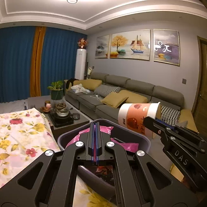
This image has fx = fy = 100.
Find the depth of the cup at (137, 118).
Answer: approximately 0.17m
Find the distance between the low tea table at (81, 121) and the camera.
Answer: approximately 1.09m
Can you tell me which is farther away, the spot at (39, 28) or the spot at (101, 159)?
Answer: the spot at (39, 28)
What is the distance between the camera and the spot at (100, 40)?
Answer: approximately 2.71m
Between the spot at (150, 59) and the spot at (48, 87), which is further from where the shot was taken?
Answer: the spot at (150, 59)
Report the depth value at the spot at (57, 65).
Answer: approximately 2.79m
